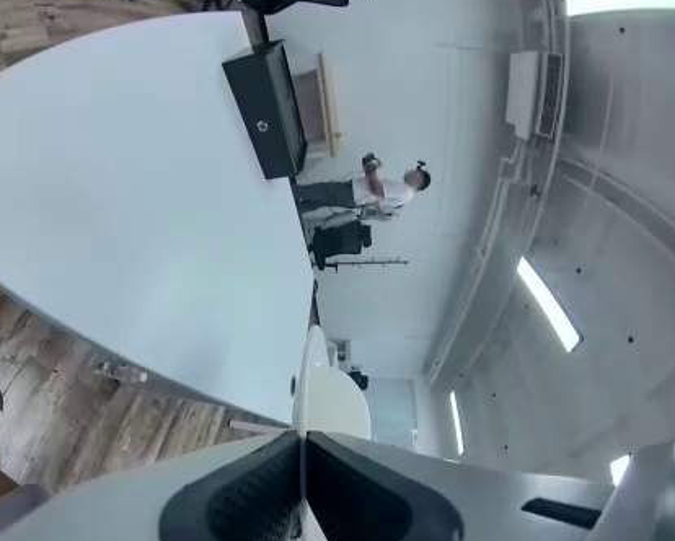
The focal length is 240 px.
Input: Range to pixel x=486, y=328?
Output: 359 cm
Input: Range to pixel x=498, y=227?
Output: 288 cm
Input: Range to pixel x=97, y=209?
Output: 13 cm
